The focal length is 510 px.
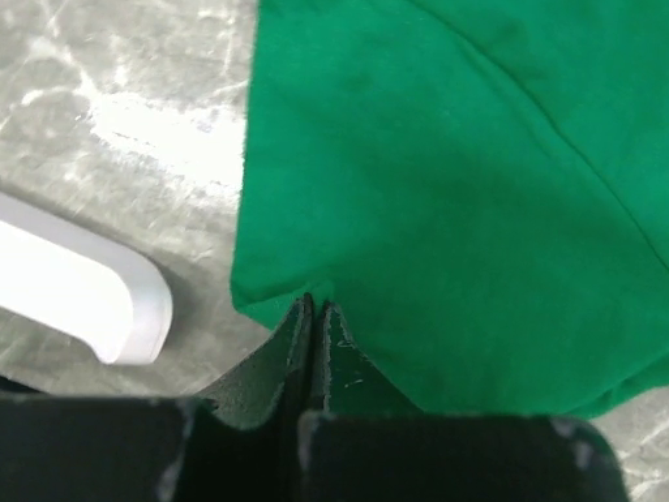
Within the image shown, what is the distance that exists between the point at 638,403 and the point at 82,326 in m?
0.208

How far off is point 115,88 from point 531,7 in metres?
0.133

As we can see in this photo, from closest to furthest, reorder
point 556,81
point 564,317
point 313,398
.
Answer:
point 313,398
point 556,81
point 564,317

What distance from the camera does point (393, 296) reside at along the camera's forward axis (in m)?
0.185

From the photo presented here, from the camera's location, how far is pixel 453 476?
0.101ft

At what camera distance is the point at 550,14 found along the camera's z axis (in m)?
0.155

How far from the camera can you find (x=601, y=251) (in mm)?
177

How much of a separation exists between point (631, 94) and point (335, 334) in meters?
0.128

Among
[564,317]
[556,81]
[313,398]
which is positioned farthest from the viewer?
[564,317]

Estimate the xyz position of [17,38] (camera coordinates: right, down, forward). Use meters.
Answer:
(-0.099, -0.066, 0.159)

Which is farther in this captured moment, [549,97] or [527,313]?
[527,313]

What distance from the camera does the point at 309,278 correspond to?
0.181 m

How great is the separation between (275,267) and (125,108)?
72mm

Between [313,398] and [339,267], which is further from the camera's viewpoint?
[339,267]

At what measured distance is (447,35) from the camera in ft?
0.514

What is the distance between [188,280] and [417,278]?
82mm

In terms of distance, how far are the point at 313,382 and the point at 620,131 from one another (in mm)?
138

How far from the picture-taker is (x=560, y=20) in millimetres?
156

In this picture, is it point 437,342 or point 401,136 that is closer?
point 401,136

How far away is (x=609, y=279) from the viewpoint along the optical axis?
0.180 metres

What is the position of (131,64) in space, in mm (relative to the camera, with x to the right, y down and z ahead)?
(-64, -59, 161)

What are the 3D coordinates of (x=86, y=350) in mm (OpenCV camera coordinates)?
(-94, 38, 194)

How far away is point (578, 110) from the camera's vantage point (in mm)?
164
